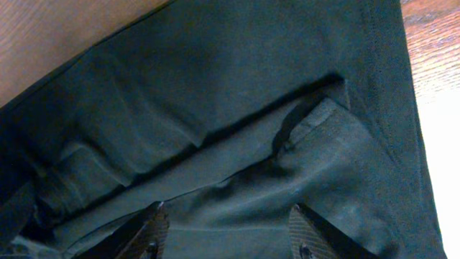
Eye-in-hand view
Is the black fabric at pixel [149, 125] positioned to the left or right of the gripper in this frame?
Left.
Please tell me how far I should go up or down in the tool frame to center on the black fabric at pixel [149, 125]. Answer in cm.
It's 2.3 cm down.
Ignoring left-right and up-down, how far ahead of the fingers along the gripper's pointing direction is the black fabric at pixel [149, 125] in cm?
14.1 cm more.
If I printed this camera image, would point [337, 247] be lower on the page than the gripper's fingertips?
Yes.
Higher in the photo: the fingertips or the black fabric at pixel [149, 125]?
The black fabric at pixel [149, 125] is higher in the photo.
